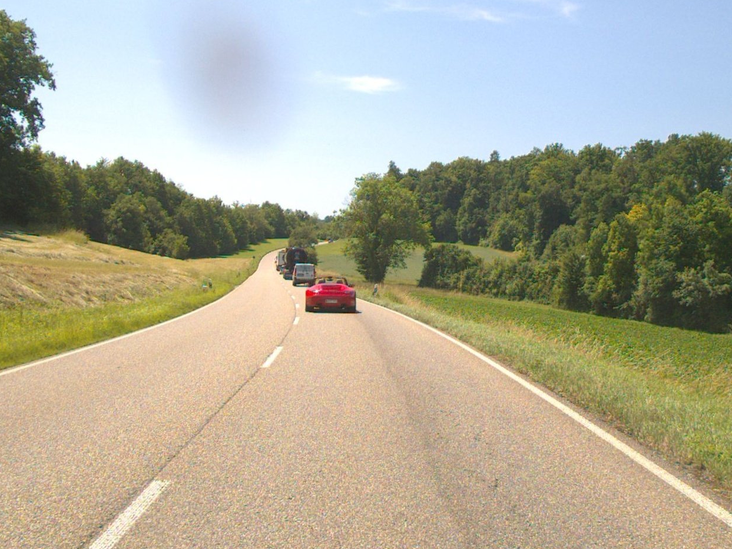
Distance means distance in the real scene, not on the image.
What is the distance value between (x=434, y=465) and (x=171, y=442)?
242 centimetres

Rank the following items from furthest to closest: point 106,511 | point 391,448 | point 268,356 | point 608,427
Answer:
point 268,356 > point 608,427 > point 391,448 > point 106,511

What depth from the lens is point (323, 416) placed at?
9.98 metres

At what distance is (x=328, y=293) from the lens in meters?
33.3

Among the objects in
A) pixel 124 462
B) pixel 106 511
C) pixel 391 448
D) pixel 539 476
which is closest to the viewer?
pixel 106 511

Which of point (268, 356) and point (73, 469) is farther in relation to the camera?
point (268, 356)

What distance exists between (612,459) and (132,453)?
3.97m

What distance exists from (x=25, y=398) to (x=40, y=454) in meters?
3.87

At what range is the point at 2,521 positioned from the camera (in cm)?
593

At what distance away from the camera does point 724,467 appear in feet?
23.7

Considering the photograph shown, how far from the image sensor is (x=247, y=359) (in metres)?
16.4

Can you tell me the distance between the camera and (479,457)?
7764 millimetres

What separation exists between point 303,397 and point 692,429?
4708 millimetres

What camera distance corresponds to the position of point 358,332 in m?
23.5

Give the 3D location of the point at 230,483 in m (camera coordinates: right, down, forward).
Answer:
(-0.97, 1.42, 6.86)

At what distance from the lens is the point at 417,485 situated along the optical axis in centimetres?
681

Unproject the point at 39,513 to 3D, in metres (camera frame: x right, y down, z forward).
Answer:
(-2.05, 1.43, 6.08)

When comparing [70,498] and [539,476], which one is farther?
[539,476]

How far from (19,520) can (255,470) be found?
1952 mm

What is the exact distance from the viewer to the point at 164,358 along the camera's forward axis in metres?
16.6

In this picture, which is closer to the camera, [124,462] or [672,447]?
[124,462]

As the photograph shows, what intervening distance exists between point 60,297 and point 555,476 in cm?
2517

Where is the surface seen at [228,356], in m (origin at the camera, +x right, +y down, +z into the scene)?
(-2.44, 1.38, 16.98)
